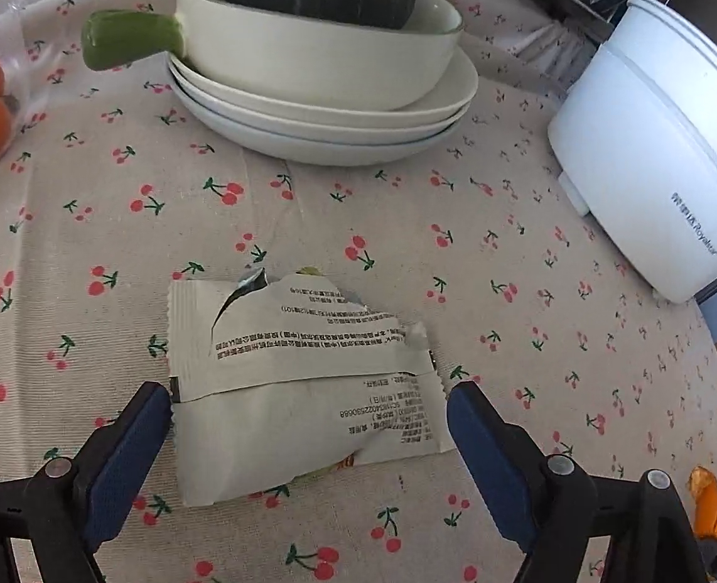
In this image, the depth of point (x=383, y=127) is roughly 151 millimetres.
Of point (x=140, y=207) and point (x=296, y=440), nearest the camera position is point (x=296, y=440).
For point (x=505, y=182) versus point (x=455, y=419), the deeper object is point (x=505, y=182).
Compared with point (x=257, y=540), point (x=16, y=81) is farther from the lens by 27 millimetres.
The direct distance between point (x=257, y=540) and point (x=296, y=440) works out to 38 millimetres.
